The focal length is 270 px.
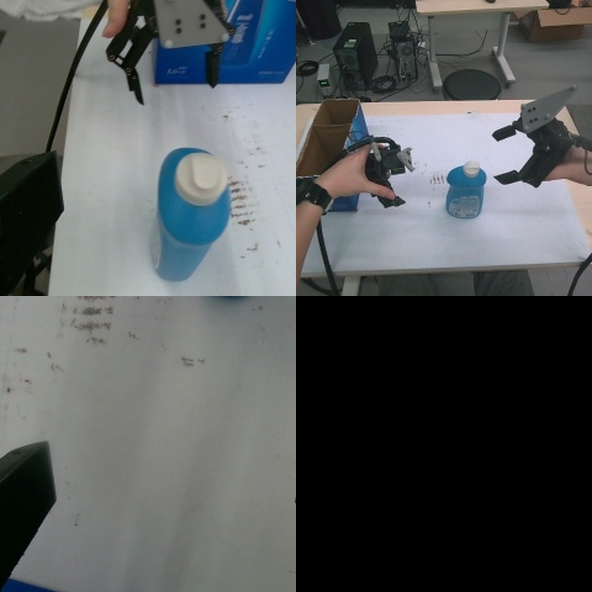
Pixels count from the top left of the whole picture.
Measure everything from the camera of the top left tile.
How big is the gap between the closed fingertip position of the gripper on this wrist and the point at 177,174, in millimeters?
53

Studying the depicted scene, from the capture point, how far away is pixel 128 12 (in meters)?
0.269

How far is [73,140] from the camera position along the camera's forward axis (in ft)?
1.351

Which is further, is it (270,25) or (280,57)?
(280,57)

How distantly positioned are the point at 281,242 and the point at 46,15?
1812 mm

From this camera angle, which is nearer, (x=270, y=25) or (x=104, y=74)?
(x=270, y=25)

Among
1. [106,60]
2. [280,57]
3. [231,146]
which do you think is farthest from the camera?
[106,60]

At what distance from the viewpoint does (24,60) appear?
1.470 meters

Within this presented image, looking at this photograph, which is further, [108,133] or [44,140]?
[44,140]

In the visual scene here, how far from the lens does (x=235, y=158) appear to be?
399 mm

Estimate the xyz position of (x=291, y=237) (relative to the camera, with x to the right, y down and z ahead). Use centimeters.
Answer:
(18.4, 11.4, 33.3)

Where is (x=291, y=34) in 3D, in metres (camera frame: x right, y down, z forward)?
(0.225, -0.179, 0.407)

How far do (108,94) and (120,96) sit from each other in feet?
0.065

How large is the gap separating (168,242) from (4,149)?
45.14 inches

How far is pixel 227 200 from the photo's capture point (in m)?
0.180

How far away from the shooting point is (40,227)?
81 millimetres

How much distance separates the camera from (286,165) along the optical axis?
394mm

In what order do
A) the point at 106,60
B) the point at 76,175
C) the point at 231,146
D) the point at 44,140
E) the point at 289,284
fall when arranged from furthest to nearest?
the point at 44,140
the point at 106,60
the point at 231,146
the point at 76,175
the point at 289,284

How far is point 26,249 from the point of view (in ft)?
0.244

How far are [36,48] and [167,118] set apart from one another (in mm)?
1367

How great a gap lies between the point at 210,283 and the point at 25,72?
4.683ft

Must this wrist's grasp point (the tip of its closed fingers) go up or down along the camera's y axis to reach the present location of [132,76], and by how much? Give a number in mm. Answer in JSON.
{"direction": "up", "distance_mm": 88}

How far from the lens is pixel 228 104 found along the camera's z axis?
0.462 m

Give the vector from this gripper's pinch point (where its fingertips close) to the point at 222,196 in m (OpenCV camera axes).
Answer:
(0.035, 0.026, 0.062)

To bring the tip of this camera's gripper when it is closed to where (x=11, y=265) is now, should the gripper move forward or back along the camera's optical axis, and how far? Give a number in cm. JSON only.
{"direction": "back", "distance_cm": 4.3}

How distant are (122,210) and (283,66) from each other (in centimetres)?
36.9

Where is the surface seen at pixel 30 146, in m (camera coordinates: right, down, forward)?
(-0.505, -0.008, 1.174)
